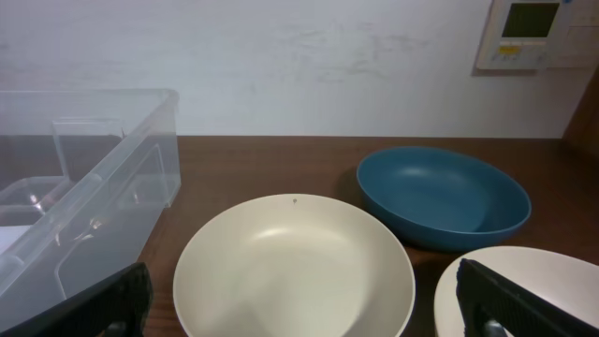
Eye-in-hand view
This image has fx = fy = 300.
<question>Where does the white bowl located at (294, 271) sit laterally compared with the fingertips?</question>
<answer>Seen from the wrist camera, the white bowl located at (294, 271) is offset from the fingertips by 4 millimeters to the left.</answer>
<question>Can you tell me the distance from the gripper's fingers to the blue bowl located at (452, 205)?</question>
<answer>The straight-line distance between the gripper tips and the blue bowl located at (452, 205) is 392 millimeters.</answer>
<question>how far do the fingers have to go forward to get to the white bowl located at (294, 271)</question>
<answer>In the gripper's forward direction, the gap from the tips to the white bowl located at (294, 271) measures 172 millimeters.</answer>
